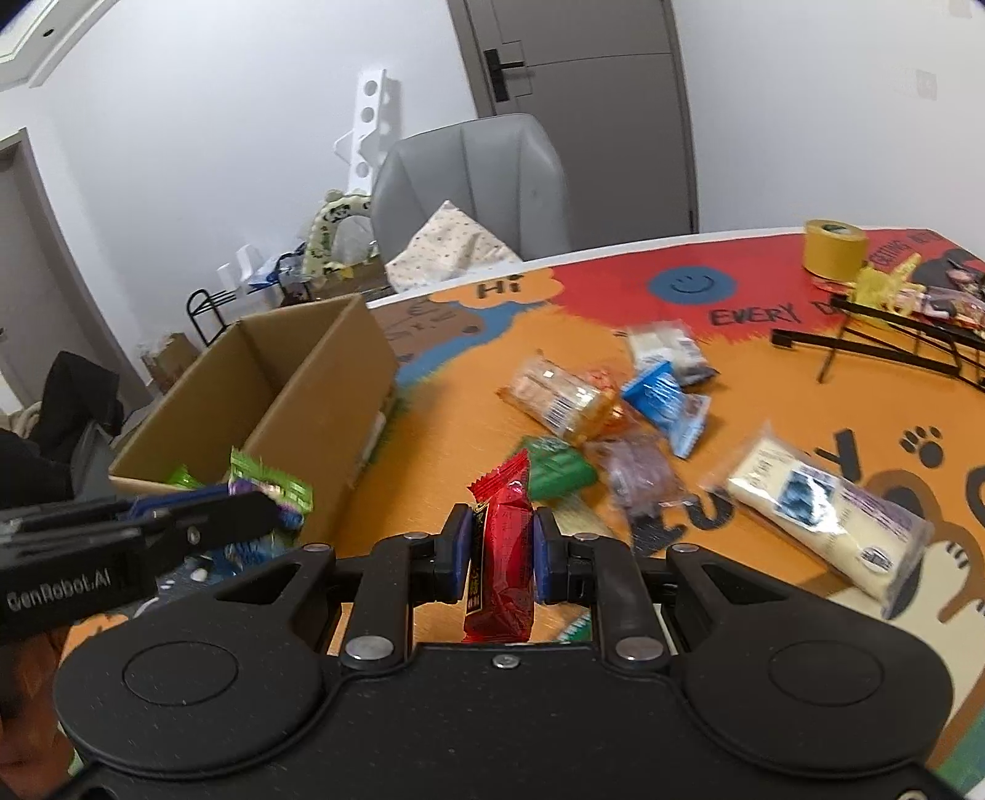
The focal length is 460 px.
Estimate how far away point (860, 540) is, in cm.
17.6
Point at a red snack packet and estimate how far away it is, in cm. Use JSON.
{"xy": [500, 573], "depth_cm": 11.6}
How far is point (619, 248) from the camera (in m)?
0.55
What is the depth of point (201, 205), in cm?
172.3
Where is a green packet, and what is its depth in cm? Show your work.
Position in the image: (559, 471)
Endpoints: (546, 436), (566, 494)
Span in pixels = sqrt((566 - 546)^2 + (494 - 436)^2) = 61 px
Physical span: about 3.7 cm
Depth = focal length * physical span / span in pixels = 460 * 3.7 / 61 = 27.9 cm
